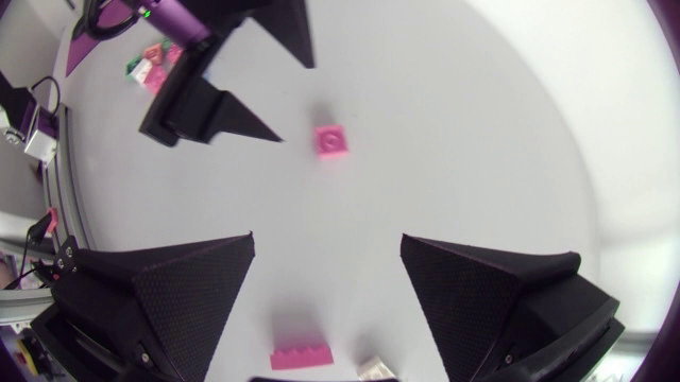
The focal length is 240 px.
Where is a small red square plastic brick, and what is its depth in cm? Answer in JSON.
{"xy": [329, 134], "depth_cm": 25.7}
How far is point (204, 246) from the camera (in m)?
0.074
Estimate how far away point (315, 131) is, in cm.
27.7
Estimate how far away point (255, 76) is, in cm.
28.7
